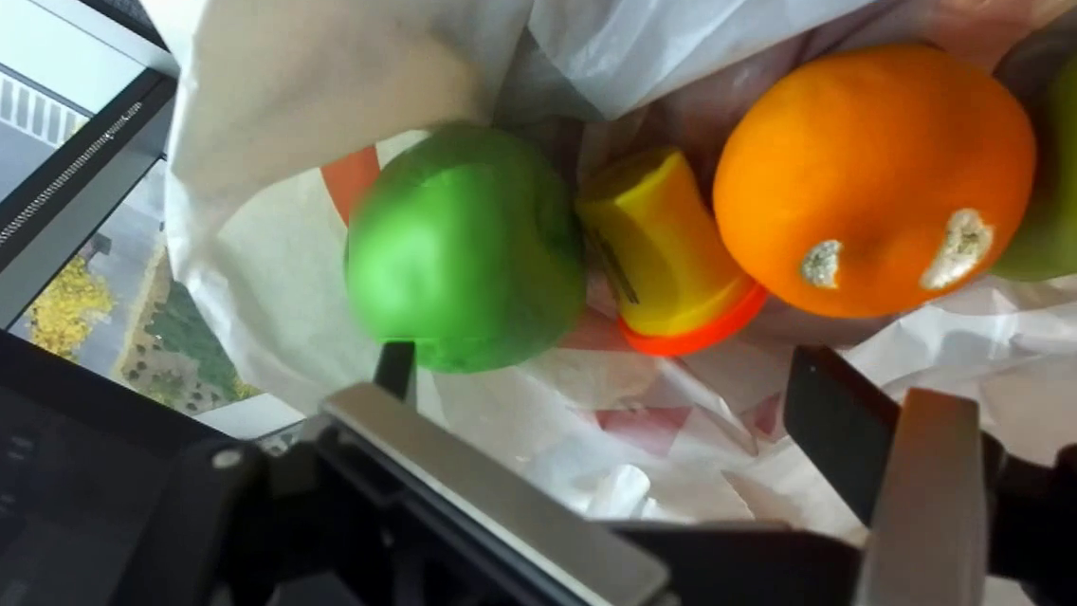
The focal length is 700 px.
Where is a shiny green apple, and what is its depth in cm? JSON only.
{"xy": [465, 251], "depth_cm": 17.5}
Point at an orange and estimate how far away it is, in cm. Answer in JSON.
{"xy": [873, 181], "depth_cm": 16.5}
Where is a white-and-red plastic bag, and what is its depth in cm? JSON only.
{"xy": [337, 67], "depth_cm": 17.3}
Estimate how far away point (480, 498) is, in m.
0.088
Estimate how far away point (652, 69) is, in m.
0.183
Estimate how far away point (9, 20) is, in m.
1.121
